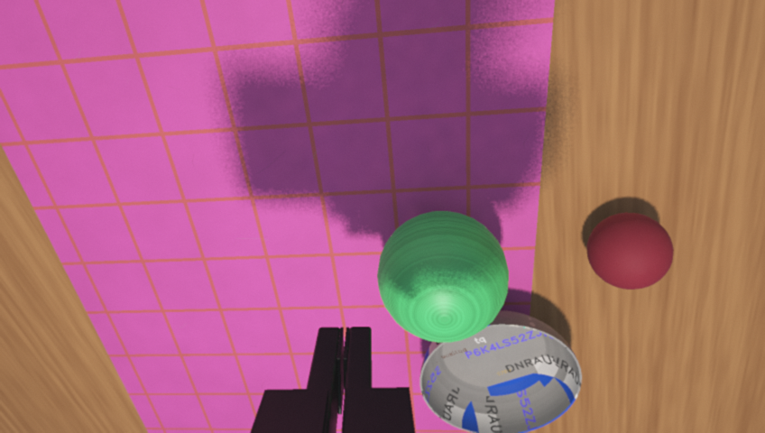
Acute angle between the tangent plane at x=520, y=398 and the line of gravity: 39 degrees
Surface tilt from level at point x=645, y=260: 21 degrees
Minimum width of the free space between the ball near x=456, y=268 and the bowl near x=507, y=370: 0.007 meters
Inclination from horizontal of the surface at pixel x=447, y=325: 8 degrees
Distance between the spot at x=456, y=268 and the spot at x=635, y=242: 0.091 meters
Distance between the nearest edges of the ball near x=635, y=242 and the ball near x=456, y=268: 0.045 meters
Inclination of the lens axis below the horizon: 60 degrees
